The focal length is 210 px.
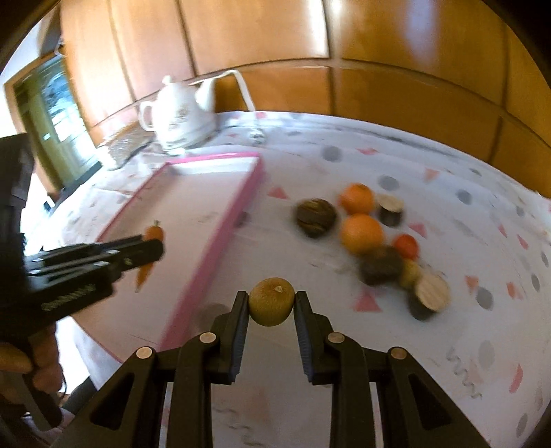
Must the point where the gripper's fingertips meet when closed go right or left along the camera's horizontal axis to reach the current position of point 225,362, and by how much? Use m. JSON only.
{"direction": "left", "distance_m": 0.018}

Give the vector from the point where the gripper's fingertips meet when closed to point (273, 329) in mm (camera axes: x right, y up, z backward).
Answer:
(1, -34, -27)

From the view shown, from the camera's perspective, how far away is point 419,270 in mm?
151

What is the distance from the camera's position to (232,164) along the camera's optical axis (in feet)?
1.009

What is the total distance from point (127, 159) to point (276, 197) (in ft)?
1.875

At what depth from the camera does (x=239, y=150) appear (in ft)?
1.098

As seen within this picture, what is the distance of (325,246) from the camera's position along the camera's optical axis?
207 millimetres

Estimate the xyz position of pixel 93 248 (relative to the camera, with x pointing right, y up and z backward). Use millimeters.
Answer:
(-150, -7, -132)

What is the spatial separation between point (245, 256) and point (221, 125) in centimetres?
43.4

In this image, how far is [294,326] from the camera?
15.6 centimetres

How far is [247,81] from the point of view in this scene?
41.1 centimetres

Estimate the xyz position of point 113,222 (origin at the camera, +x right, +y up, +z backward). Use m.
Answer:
(-0.229, 0.026, -0.247)

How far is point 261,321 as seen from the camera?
0.351ft

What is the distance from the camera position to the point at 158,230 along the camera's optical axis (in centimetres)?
17.0

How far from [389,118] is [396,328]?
0.406 m

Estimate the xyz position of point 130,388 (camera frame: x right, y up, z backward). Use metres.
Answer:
(-0.049, -0.053, -0.048)

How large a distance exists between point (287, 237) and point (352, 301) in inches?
3.62

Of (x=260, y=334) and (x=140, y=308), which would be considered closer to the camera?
(x=260, y=334)

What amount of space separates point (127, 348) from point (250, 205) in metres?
0.214

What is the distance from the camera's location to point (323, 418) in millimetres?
104

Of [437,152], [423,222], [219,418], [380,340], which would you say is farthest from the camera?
[437,152]

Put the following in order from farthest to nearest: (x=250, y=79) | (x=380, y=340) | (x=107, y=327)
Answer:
(x=250, y=79) > (x=107, y=327) > (x=380, y=340)

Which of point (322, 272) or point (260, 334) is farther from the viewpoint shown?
point (322, 272)

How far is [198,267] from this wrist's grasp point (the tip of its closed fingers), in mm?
72

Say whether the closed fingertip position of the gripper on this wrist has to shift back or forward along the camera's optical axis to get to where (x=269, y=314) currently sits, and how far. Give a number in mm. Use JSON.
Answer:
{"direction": "back", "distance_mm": 25}

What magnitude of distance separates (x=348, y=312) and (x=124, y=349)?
20.9 centimetres

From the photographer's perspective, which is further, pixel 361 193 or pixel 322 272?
pixel 361 193
